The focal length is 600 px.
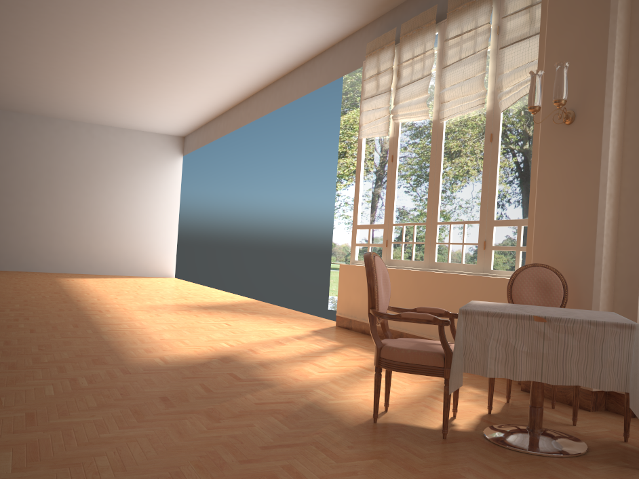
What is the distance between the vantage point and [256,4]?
7.65m

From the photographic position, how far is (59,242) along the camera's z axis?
51.5 feet

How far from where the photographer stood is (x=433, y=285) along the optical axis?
19.5 feet

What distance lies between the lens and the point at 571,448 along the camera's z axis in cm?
294

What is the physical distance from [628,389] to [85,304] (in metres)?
7.40

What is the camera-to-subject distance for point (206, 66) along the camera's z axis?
10.4 metres

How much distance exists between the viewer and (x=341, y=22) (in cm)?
806

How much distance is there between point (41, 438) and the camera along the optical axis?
8.69ft

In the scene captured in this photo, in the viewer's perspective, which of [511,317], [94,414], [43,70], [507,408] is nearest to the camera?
[511,317]

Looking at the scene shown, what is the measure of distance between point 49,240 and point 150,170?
10.5 ft

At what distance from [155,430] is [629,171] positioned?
326 centimetres

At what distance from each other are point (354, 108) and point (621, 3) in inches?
405

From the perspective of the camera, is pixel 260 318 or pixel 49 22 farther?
pixel 49 22

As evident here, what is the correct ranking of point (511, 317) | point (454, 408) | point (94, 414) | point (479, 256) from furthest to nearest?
point (479, 256) → point (454, 408) → point (94, 414) → point (511, 317)

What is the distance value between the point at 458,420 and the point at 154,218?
47.5 ft

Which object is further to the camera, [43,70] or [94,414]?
[43,70]

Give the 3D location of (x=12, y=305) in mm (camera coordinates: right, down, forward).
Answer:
(-3909, 843, 7668)

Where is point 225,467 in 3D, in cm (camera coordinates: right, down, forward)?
(-38, 93, 244)

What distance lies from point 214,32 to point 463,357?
7.23 metres

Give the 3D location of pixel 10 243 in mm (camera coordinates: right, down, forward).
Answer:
(-7784, 96, 15200)

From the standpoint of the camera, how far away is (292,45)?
9037 millimetres

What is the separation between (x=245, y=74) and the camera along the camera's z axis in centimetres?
1068

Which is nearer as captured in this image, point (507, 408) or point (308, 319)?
point (507, 408)
